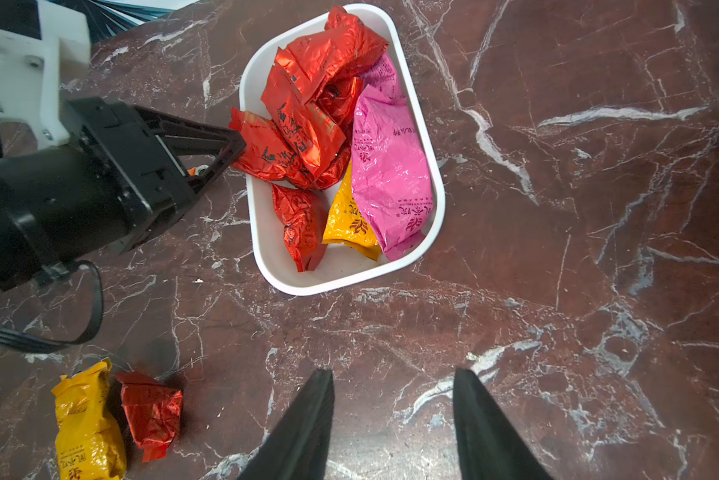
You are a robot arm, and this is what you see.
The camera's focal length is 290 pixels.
The yellow tea bag located at (x=87, y=441) would end up on which side, right or left, if the picture were turned through 360°?
Left.
For the red sachet located at (x=302, y=212) to stay on its side of the gripper but get farther away, must it move left or right in the camera's view?
Left.
Is there more horizontal room between the yellow tea bag located at (x=87, y=441) and the right edge of the photo than between it and the left edge?
Yes.
